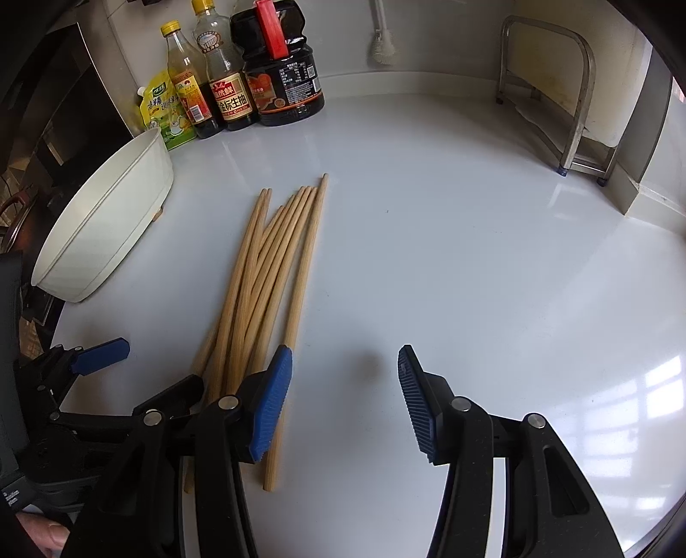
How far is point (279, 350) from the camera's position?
11.6 centimetres

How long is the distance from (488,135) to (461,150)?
0.065m

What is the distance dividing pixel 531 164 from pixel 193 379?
353 mm

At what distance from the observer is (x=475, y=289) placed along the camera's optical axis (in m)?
0.149

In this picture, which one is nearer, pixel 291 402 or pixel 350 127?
pixel 291 402

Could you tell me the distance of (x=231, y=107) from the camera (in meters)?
0.303

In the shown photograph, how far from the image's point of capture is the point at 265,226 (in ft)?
0.668

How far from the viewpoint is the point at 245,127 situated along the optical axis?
1.124 ft

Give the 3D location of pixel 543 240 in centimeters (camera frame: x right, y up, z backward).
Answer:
(15.4, 4.0, -15.8)

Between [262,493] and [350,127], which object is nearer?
[262,493]

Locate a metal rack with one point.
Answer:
[580,107]

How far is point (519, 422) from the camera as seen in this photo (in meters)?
0.070

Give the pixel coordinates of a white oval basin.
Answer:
(107, 223)

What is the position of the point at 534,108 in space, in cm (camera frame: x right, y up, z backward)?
(28.0, 27.1, -23.8)

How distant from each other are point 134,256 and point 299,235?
0.681ft

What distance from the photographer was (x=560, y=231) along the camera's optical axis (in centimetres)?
15.9

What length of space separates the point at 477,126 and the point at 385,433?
34.0 cm

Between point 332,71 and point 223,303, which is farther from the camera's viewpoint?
point 332,71

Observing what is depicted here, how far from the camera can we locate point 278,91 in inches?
10.45
